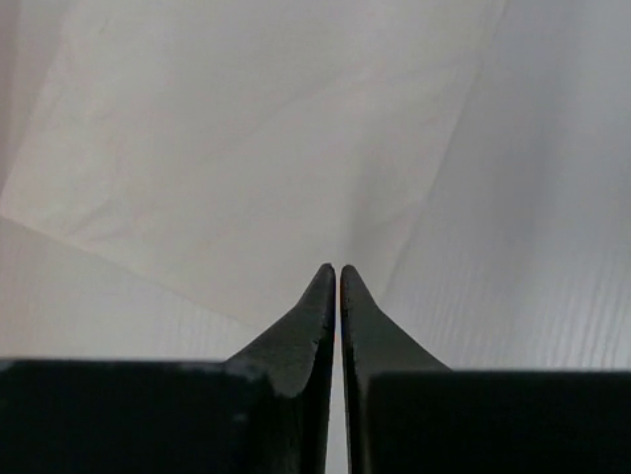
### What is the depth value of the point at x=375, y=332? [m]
0.097 meters

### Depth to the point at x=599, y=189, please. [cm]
20.9 centimeters

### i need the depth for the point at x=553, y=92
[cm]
21.2 centimeters

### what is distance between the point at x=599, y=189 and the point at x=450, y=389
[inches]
8.3 inches

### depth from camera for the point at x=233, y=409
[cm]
3.4 centimeters

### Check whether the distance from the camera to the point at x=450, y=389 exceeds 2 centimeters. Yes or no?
yes

